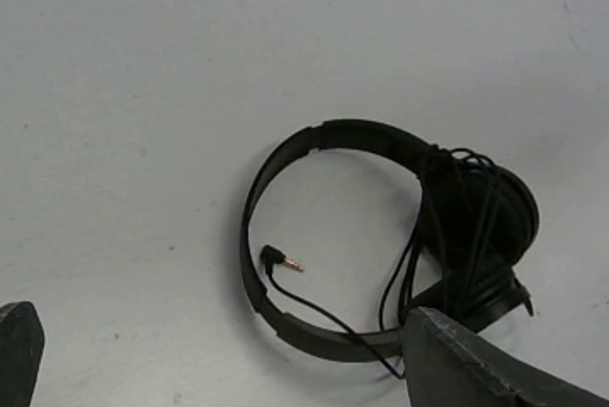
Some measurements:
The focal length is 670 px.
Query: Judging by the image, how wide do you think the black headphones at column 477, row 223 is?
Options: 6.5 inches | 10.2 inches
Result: 6.5 inches
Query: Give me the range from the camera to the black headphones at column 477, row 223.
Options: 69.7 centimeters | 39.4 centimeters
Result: 39.4 centimeters
